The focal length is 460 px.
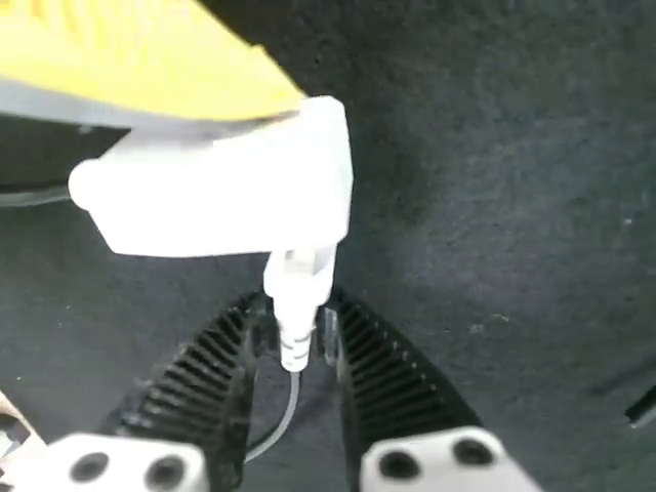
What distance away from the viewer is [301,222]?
0.275ft

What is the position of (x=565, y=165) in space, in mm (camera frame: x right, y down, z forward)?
(59, -18, 113)

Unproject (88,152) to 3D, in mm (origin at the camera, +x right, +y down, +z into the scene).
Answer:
(-68, -26, 137)

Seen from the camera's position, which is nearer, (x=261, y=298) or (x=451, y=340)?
(x=261, y=298)

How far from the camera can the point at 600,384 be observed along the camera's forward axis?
5.74 inches

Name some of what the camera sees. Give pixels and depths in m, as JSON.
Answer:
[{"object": "plug", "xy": [226, 195], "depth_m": 0.082}]

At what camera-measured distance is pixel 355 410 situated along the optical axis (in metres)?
0.09

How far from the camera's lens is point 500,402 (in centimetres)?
15.7

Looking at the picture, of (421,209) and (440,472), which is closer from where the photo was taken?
(440,472)

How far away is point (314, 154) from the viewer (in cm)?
8.0

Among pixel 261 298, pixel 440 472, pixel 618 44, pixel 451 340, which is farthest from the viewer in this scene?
pixel 451 340

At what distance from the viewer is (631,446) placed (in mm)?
157

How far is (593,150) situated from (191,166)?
0.301ft

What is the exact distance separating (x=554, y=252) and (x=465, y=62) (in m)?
0.06

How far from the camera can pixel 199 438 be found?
8.2cm

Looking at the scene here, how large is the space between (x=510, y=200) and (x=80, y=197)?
99 mm

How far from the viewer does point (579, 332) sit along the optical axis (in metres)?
0.14

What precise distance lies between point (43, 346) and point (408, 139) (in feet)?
0.55
